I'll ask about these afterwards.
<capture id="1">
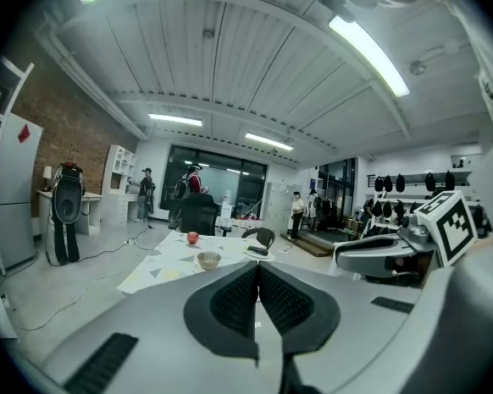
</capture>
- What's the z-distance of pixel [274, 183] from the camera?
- Roughly 414 centimetres from the viewpoint.
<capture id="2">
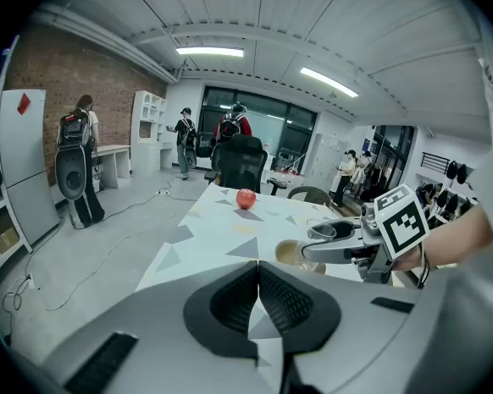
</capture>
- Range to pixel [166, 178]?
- 264 centimetres, roughly.
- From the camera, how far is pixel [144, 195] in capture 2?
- Looks like 185 centimetres.
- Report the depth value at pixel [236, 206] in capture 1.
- 440 centimetres or so.
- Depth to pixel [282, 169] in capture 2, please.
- 382 centimetres, roughly.
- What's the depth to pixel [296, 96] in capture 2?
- Its depth is about 287 centimetres.
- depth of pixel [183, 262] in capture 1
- Approximately 55 centimetres.
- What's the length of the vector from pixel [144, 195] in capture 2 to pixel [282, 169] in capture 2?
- It comes to 353 centimetres.
